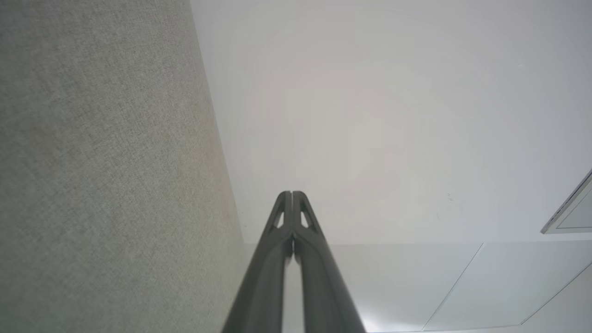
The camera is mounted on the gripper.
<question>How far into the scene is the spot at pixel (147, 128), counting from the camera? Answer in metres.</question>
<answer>around 0.198 metres</answer>
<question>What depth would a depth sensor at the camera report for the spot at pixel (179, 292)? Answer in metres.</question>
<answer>around 0.243 metres</answer>
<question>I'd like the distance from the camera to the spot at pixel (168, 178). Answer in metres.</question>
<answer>around 0.228 metres</answer>
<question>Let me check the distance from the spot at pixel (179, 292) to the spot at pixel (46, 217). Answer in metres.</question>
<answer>around 0.172 metres</answer>
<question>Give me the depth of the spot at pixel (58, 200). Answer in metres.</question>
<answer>around 0.122 metres</answer>
